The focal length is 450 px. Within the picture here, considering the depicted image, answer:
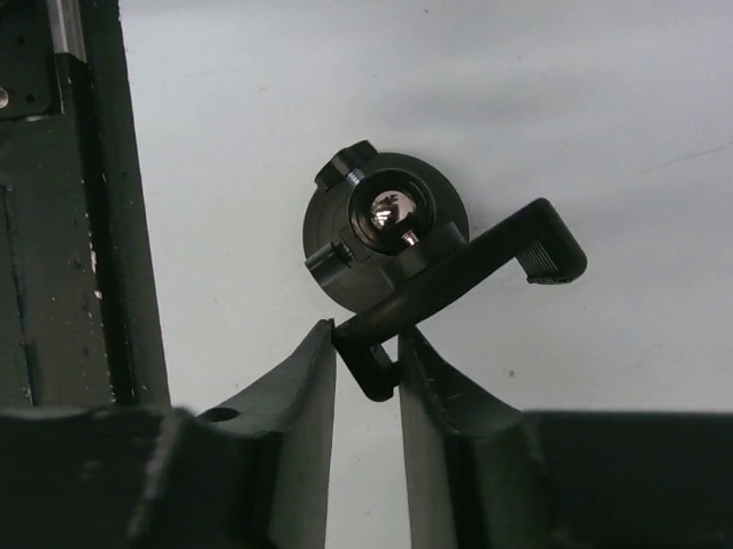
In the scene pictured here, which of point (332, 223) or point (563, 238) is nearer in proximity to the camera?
point (563, 238)

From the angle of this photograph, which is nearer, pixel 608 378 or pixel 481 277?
pixel 481 277

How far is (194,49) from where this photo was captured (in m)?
0.316

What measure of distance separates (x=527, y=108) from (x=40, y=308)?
371 millimetres

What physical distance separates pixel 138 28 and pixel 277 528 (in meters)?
0.359

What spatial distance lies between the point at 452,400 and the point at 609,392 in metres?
0.280

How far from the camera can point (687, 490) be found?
0.030 m

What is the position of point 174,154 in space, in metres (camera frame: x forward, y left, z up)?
(0.320, 0.137, 0.085)

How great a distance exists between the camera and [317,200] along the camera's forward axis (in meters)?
0.307

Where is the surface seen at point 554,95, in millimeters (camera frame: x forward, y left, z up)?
(302, -128, 121)

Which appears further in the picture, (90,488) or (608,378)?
(608,378)

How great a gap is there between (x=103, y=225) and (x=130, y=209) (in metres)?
0.023

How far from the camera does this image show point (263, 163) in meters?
0.316

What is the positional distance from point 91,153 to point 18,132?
52 millimetres

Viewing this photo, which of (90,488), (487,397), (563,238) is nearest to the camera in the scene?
(90,488)

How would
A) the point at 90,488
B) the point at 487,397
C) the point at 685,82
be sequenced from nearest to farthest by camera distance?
the point at 90,488, the point at 487,397, the point at 685,82

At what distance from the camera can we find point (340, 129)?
31.2 cm

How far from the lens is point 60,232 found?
12.57 inches

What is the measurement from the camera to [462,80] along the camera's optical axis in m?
0.306

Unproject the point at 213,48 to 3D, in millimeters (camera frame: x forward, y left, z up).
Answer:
(315, 108, 158)

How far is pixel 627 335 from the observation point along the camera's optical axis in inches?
12.04

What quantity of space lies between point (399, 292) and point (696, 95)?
296 mm

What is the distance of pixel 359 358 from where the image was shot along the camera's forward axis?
13.0 centimetres
